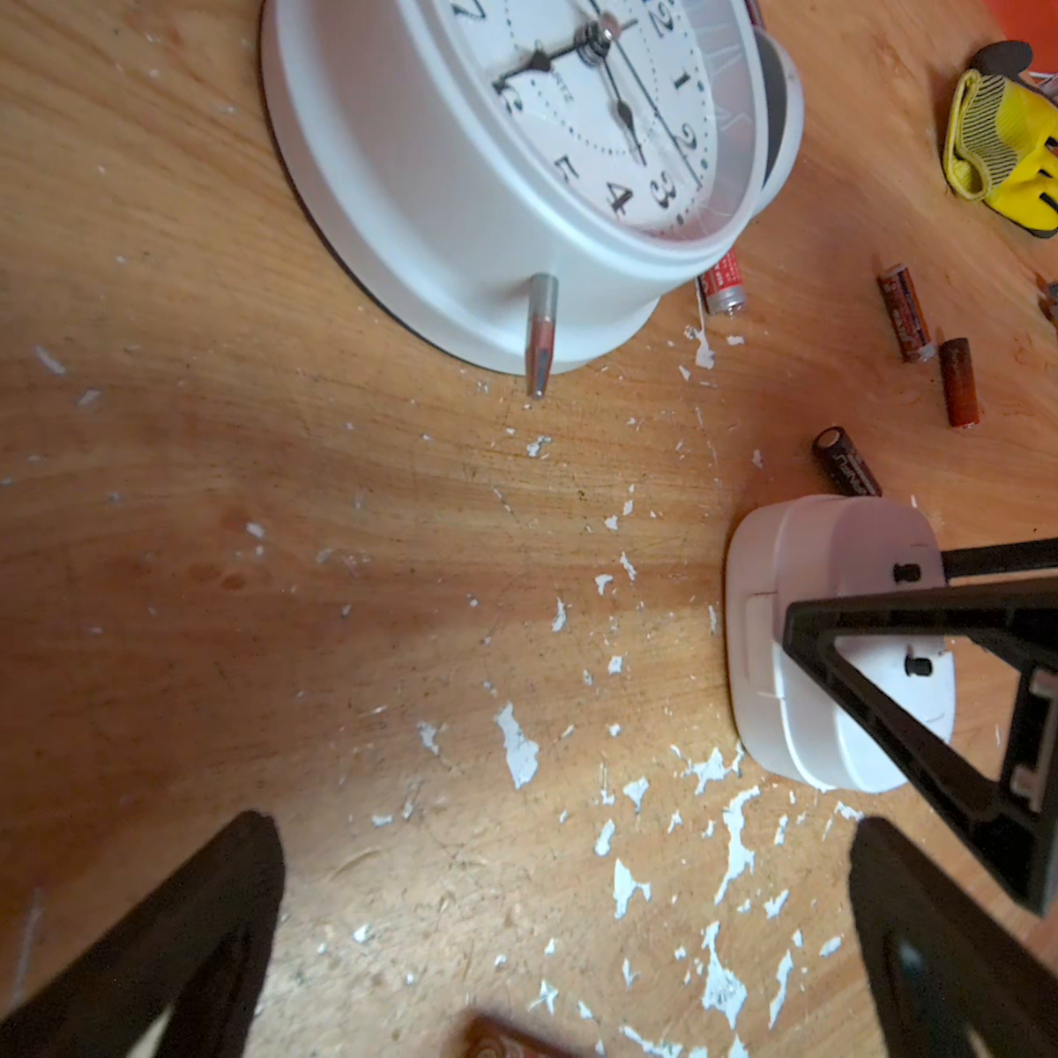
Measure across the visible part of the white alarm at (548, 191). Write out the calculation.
Actual size ≈ 10.7 cm
Endpoints: (297, 191), (759, 191)
Apparent size = 759 − 297 = 462 px
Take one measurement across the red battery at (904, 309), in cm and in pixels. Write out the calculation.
Actual size ≈ 4.8 cm
Endpoints: (891, 268), (922, 361)
Apparent size = √((922 − 891)² + (361 − 268)²) = 98 px
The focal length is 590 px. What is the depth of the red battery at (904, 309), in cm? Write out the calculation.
Depth = focal length × actual size ÷ apparent size = 590 × 4.8 ÷ 98 = 28.9 cm
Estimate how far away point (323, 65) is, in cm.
11.5
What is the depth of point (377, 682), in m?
0.130
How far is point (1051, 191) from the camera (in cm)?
47.4
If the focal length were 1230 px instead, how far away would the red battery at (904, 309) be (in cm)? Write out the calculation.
Depth = focal length × actual size ÷ apparent size = 1230 × 4.8 ÷ 98 = 60.2 cm
